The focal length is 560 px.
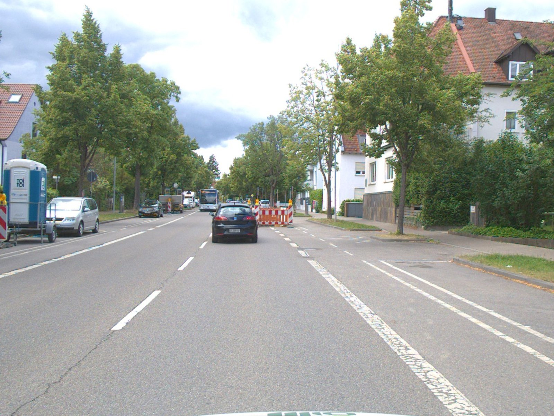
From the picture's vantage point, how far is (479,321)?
7.42 meters

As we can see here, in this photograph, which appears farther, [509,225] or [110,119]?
[110,119]

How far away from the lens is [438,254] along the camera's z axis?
1728cm

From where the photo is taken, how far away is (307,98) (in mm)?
41949

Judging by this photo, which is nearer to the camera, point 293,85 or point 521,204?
point 521,204

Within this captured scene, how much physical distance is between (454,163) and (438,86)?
4.48 meters

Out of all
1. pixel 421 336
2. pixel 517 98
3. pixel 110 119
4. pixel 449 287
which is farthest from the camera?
pixel 110 119

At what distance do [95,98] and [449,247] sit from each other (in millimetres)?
22069

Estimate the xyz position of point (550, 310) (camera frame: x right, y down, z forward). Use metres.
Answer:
(4.04, 1.44, 8.24)

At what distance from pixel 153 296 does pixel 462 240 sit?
16408mm

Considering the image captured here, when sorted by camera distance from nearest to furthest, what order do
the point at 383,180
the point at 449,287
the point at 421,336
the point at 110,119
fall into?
the point at 421,336 < the point at 449,287 < the point at 110,119 < the point at 383,180

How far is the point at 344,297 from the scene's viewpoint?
918 centimetres

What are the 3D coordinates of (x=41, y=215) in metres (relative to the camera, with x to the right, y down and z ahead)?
(-8.17, 0.24, 19.45)

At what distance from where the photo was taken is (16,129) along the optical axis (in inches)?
2159

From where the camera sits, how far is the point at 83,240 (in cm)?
2188

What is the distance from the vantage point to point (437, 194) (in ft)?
101

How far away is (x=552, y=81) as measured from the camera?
56.8 feet

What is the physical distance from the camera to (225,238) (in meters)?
20.3

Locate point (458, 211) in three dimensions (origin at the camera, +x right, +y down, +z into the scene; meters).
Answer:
(10.07, 0.19, 30.89)

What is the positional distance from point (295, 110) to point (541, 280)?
3388cm

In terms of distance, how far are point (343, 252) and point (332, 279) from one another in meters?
6.09

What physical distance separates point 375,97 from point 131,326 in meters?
16.5

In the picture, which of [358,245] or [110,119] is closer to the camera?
[358,245]
